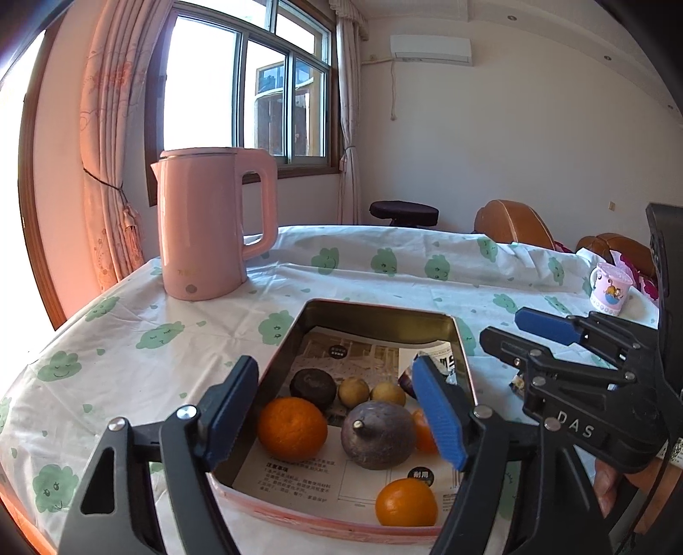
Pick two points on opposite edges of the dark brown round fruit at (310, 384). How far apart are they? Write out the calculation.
Actual size ≈ 3.5 cm
Edges: (293, 376), (335, 397)
Size in the image = √((335 - 293)² + (397 - 376)²) = 47 px
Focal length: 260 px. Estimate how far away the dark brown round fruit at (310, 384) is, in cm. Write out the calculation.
Depth = focal length · actual size / size in the image = 260 · 3.5 / 47 = 19.4 cm
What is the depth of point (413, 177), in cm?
224.9
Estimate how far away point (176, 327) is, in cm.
27.8
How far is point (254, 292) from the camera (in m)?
0.362
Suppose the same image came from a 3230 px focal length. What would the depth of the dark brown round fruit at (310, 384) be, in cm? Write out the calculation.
Depth = focal length · actual size / size in the image = 3230 · 3.5 / 47 = 240.5 cm
